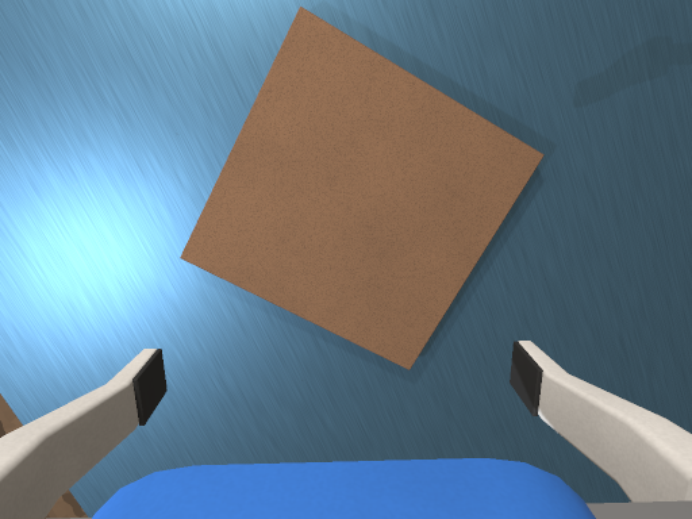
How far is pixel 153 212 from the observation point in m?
0.409

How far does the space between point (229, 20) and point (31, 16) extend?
15.8 cm

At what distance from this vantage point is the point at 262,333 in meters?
0.443

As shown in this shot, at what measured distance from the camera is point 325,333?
44.6 centimetres

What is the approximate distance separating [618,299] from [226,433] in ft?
1.374

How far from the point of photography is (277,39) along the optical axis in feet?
1.245

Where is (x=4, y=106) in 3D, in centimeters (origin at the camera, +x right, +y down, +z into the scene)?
(-28.7, -12.9, 38.2)

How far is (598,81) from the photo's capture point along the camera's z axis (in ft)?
1.314

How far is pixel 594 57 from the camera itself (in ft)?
1.297

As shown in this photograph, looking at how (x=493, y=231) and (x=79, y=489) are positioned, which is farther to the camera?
(x=79, y=489)

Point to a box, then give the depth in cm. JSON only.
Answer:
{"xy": [357, 193], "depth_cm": 38.9}

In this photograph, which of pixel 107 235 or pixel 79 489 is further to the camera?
pixel 79 489

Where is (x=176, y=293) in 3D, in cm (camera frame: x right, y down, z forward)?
(-16.0, 3.3, 42.9)

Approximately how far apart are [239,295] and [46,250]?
0.178 metres

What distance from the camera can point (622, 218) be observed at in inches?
17.01

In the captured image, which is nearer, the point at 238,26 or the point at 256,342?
the point at 238,26

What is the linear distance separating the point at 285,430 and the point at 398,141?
1.015 feet

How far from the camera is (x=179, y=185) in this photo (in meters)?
0.405
